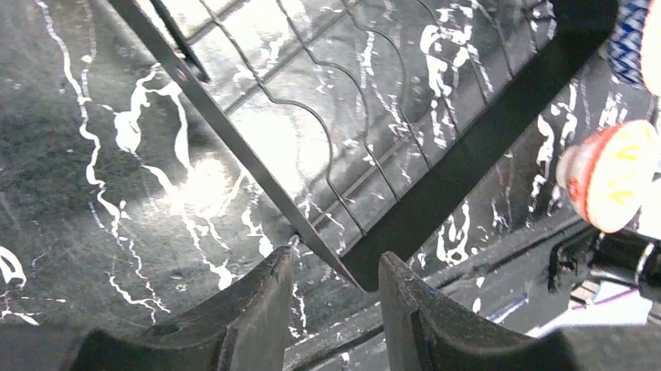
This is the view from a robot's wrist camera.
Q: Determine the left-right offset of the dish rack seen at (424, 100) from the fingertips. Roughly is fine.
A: About 0.07 m right.
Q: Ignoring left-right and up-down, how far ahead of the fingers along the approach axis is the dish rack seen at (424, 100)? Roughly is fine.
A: Approximately 0.18 m.
